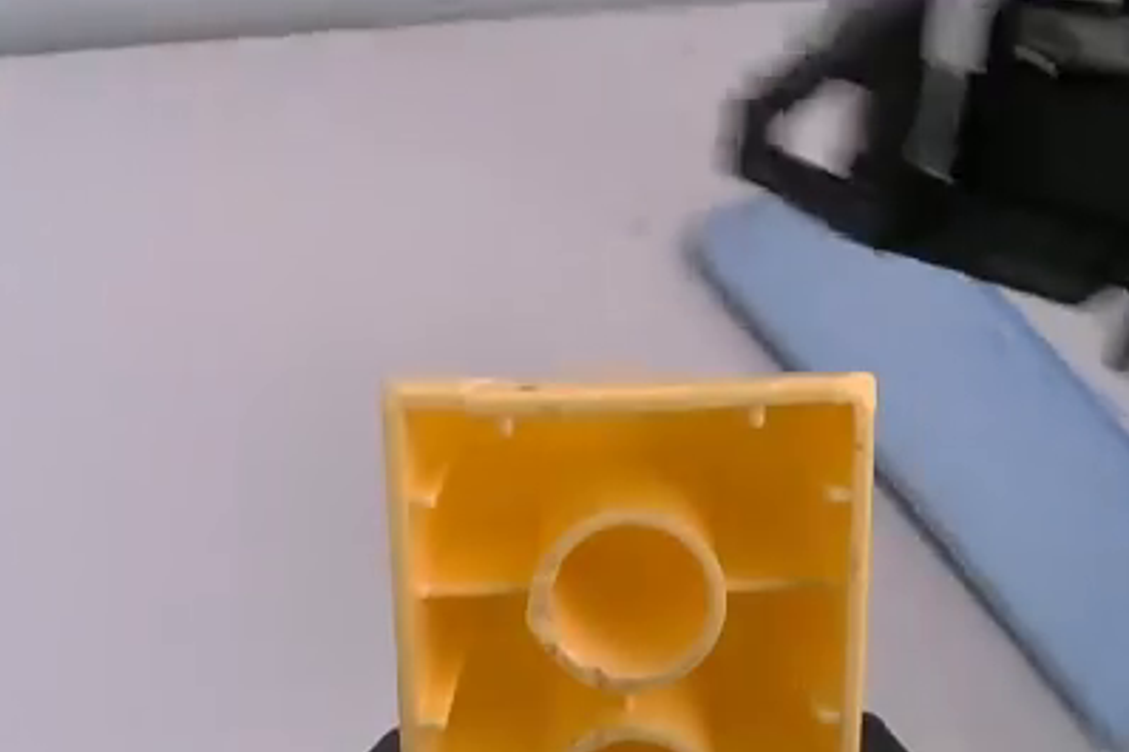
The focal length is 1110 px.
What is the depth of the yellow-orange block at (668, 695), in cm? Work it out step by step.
Actual size ≈ 3.3 cm
Opposite edges: (399, 700), (865, 693)
Apparent size = √((865 − 399)² + (700 − 693)²) = 466 px
Depth = focal length × actual size ÷ apparent size = 1110 × 3.3 ÷ 466 = 7.9 cm
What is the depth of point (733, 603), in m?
0.08
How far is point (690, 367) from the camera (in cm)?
58.1
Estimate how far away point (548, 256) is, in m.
0.57
